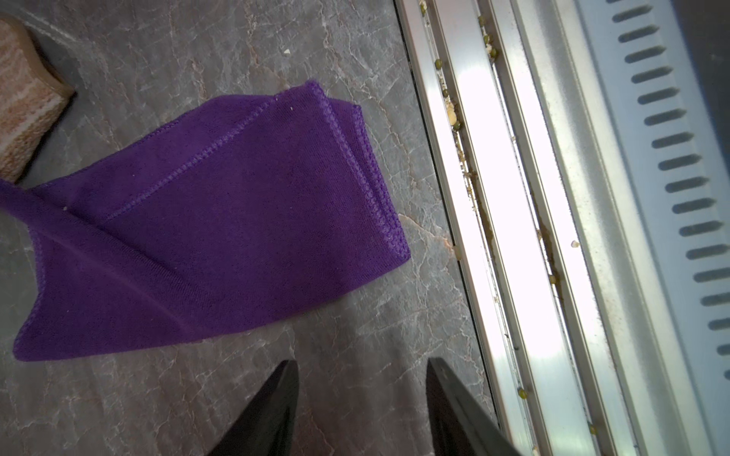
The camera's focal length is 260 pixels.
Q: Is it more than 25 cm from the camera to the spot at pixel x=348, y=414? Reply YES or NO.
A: NO
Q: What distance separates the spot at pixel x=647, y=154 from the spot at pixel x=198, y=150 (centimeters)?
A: 27.0
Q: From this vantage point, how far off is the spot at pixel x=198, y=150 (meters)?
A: 0.182
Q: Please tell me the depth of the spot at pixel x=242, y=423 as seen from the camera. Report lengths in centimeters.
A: 6.5
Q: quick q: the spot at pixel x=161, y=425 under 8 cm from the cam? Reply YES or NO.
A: NO
